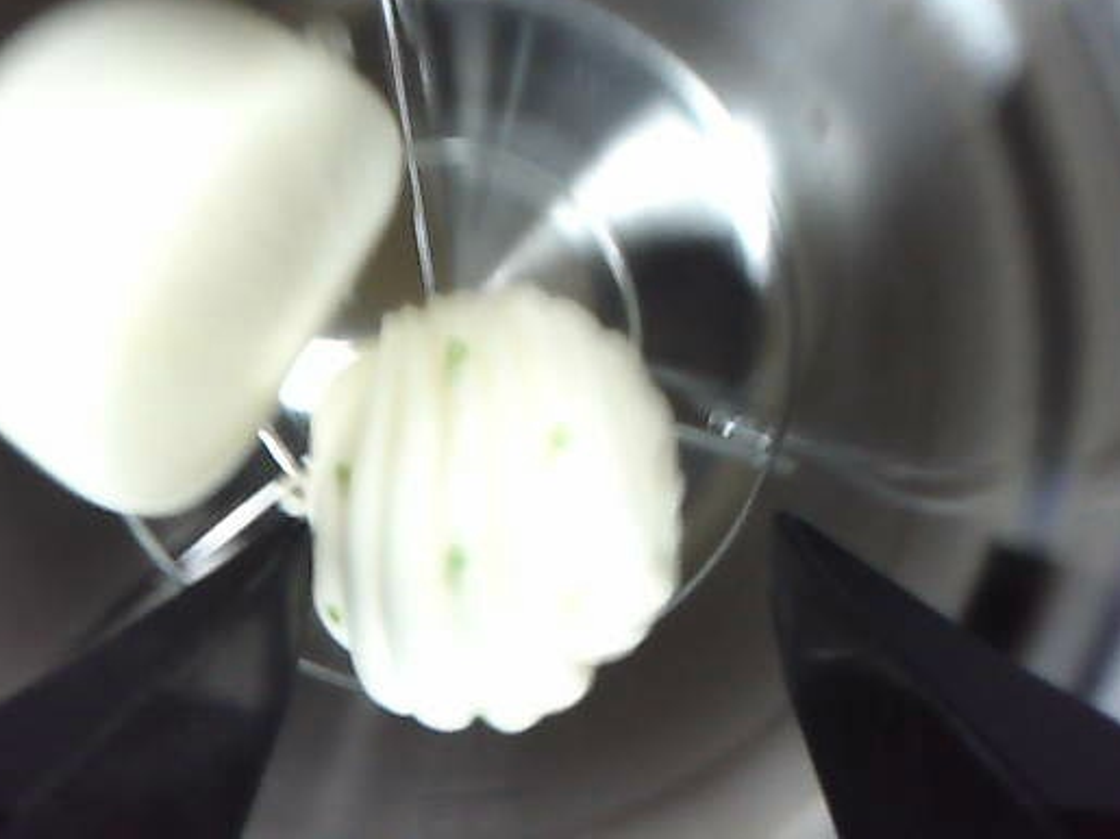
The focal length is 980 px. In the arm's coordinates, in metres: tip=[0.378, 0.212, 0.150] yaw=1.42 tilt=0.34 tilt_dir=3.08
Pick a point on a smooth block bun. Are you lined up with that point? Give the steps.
Smooth block bun: pixel (133, 244)
Spot straight below the gripper: (547, 549)
Offset right in the image ≈ -0.044 m
Offset up in the image ≈ 0.037 m
Image right, in the arm's axes = (cos(yaw), sin(yaw)) = (cos(1.42), sin(1.42)) = (0.150, 0.989)
Image up, in the arm's axes = (-sin(yaw), cos(yaw)) = (-0.989, 0.150)
Move = offset right × image right + offset up × image up = -0.044 × (0.150, 0.989) + 0.037 × (-0.989, 0.150) = (-0.043, -0.038) m
Goal = tip + move = (0.378, 0.212) + (-0.043, -0.038) = (0.335, 0.174) m
Length of the move = √((-0.043)² + (-0.038)²) = 0.057 m
Lined up (within 0.02 m)? 0.057 ≥ 0.02, so no
